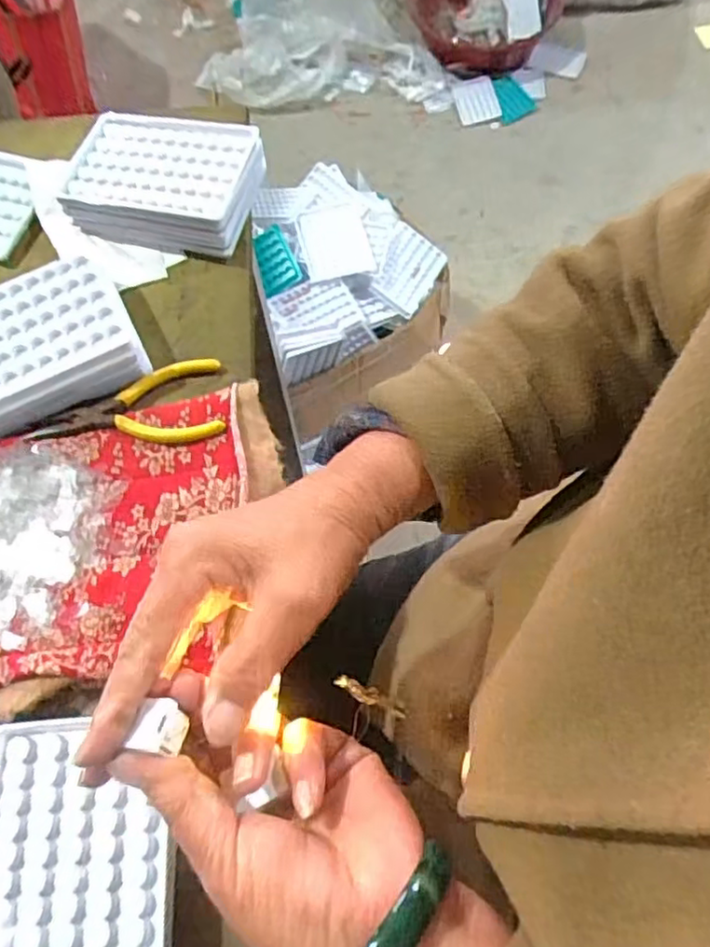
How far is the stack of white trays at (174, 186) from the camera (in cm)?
47.5
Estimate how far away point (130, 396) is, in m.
0.404
